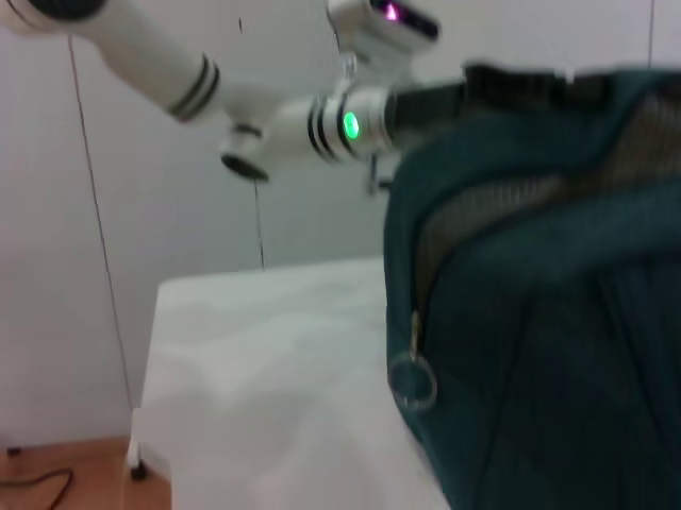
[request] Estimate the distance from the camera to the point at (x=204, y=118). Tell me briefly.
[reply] Roughly 0.57m.
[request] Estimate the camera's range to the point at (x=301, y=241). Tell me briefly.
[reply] Its depth is about 1.59m.
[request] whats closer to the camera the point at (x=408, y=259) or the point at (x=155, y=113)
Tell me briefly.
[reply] It looks like the point at (x=408, y=259) is nearer.
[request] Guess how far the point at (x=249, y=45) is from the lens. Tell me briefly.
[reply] Looks like 1.41m.
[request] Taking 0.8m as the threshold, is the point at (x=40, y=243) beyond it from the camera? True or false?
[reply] True
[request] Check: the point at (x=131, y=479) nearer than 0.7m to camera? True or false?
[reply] False
